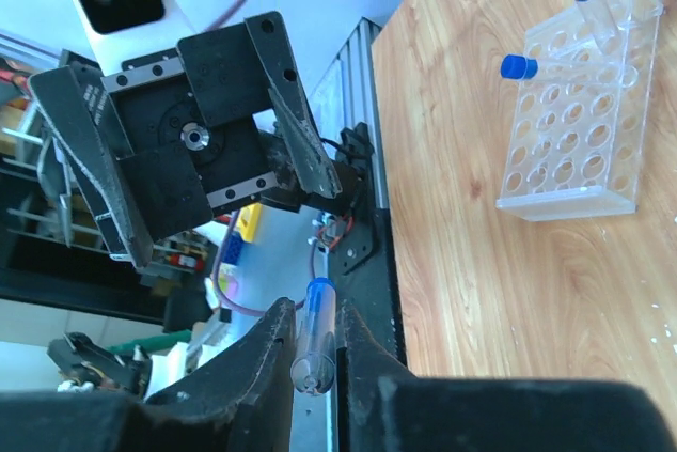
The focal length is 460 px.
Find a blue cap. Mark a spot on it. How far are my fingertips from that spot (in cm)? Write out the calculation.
Where the fingertips would meet: at (316, 309), depth ≈ 14.9 cm
Blue cap: at (520, 66), depth ≈ 24.7 cm
Ahead = object depth - fingertip depth = 24.7 - 14.9 = 9.8 cm
Right of the fingertips ≈ 10.7 cm
Down from the fingertips ≈ -12.0 cm
Straight-line distance = sqrt(ahead^2 + right^2 + down^2) = sqrt(9.8^2 + 10.7^2 + (-12.0)^2) = 18.8 cm
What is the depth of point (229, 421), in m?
0.055
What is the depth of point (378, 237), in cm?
50.2
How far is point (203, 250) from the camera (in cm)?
536.6
